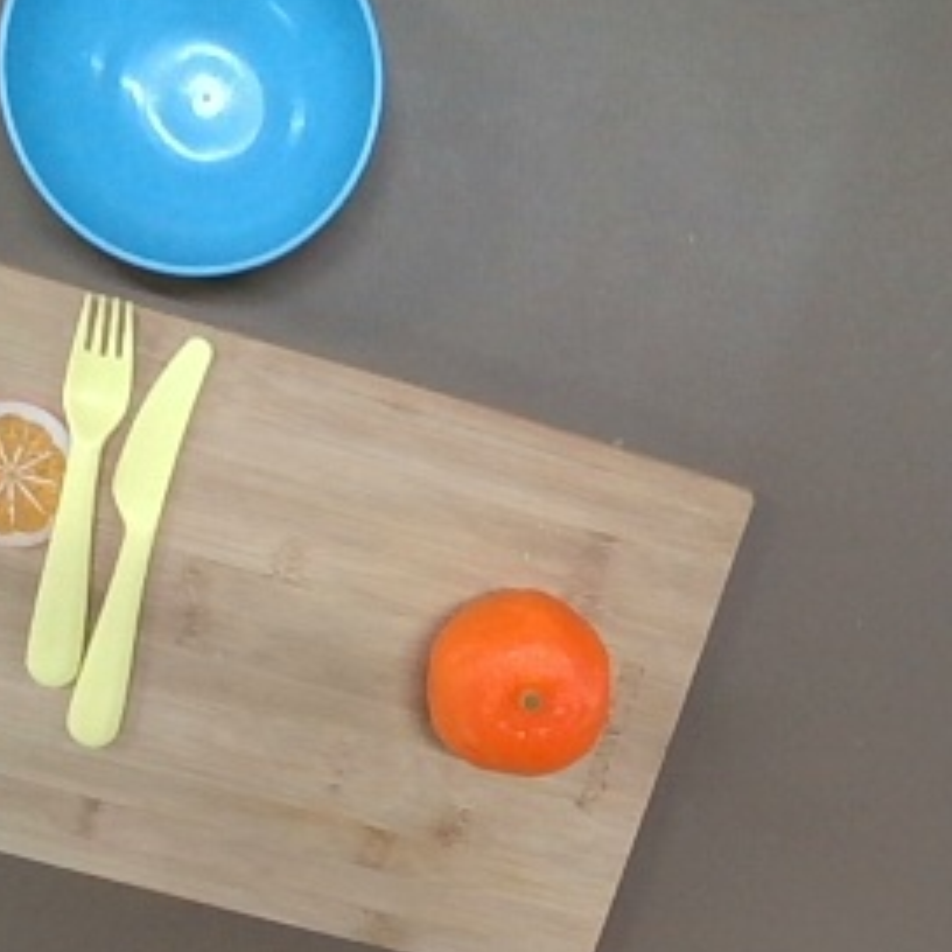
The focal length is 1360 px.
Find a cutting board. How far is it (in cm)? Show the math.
Position in the image: (295, 624)
Endpoints: (209, 905), (363, 374)
Apparent size = sqrt((363 - 209)^2 + (905 - 374)^2) = 553 px
Physical size ≈ 23.7 cm
Distance = focal length * physical size / apparent size = 1360 * 23.7 / 553 = 58.3 cm
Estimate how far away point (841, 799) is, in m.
0.61
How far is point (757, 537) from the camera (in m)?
0.58
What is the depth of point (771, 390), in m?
0.57
